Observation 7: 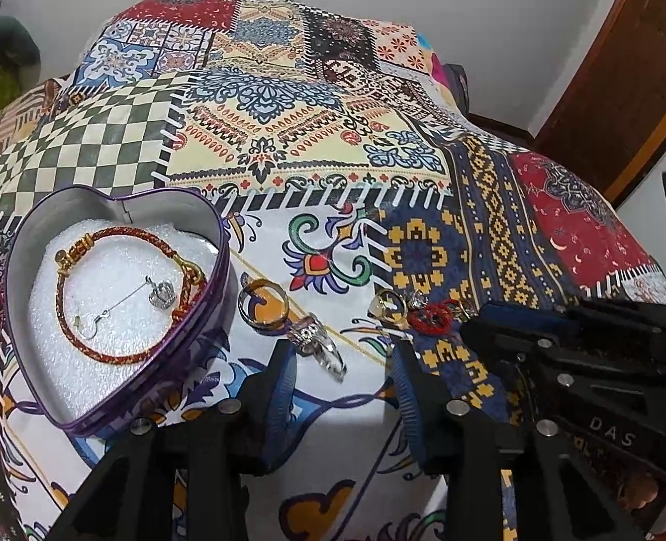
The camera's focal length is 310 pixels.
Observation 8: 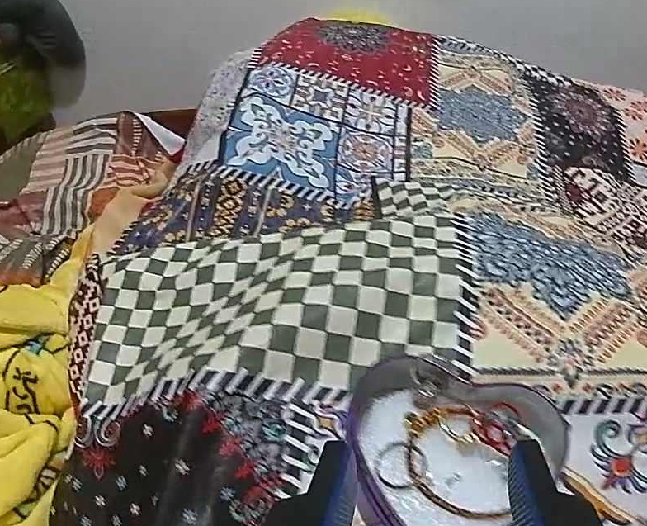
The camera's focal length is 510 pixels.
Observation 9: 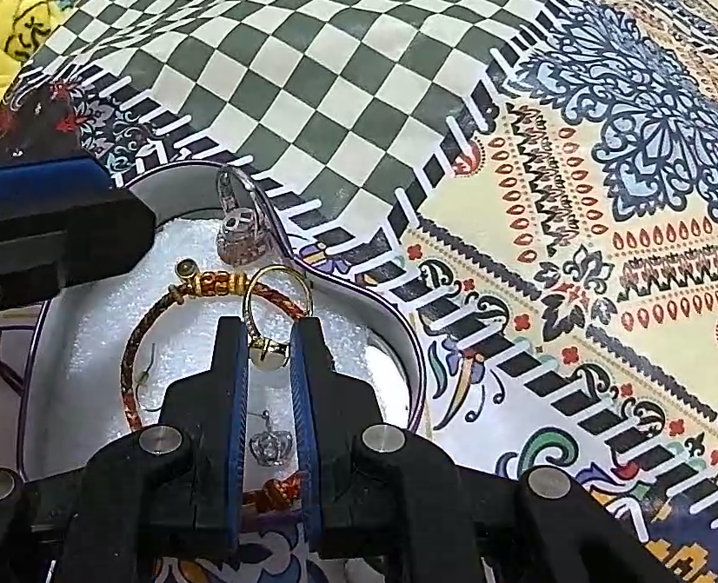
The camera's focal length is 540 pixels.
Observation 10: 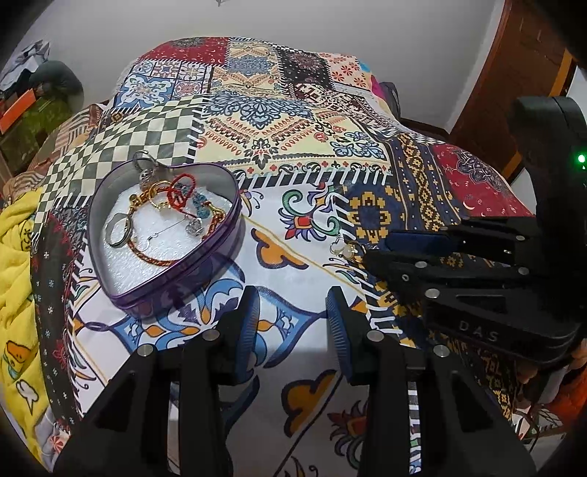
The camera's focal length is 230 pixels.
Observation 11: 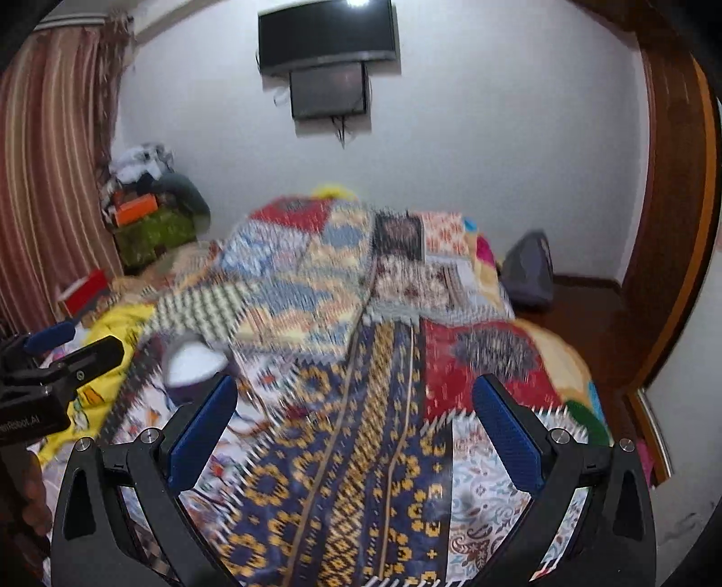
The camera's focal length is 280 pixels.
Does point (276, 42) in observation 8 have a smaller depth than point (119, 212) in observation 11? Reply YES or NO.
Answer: YES
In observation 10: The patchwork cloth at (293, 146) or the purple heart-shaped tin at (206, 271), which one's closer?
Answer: The purple heart-shaped tin
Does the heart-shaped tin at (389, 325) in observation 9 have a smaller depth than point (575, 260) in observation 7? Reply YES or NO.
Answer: YES
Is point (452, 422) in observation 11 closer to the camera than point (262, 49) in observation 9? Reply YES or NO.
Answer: NO
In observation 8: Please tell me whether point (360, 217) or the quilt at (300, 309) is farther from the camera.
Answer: Point (360, 217)
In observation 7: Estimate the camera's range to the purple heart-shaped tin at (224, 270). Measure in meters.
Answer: Roughly 0.108 meters
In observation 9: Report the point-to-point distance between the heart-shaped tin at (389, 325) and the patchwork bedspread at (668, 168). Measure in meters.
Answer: Roughly 0.110 meters
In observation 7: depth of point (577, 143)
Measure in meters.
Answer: Roughly 1.319 meters
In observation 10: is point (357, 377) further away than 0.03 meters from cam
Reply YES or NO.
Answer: YES
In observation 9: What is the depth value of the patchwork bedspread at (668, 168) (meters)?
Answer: Roughly 0.155 meters
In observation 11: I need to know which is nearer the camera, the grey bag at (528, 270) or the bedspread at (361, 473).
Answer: The bedspread
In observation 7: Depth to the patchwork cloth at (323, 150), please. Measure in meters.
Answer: Roughly 0.162 meters
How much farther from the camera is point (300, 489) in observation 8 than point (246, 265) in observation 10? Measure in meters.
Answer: 0.075 meters
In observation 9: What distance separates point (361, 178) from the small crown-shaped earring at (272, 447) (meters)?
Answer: Roughly 0.093 meters
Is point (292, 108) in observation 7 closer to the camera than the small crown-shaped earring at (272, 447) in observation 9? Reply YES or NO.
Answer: NO
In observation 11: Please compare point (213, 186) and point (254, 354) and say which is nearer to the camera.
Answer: Point (254, 354)
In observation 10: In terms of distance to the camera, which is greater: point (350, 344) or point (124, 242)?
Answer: Point (124, 242)
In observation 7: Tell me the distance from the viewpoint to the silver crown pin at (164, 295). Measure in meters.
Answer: Roughly 0.096 meters
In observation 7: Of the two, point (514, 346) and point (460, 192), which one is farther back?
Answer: Point (460, 192)
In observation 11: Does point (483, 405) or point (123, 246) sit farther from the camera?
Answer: Point (123, 246)
